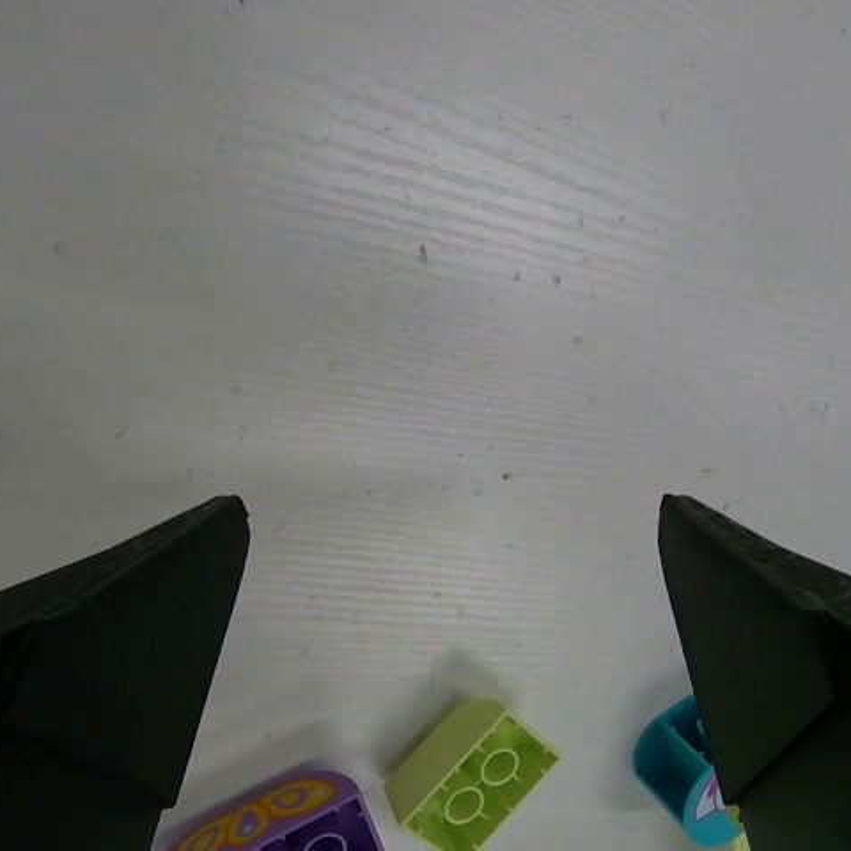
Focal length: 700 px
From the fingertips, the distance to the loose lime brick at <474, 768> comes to 11.2 cm.
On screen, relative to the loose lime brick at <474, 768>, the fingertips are higher.
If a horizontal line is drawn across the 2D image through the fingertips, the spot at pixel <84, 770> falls below it.
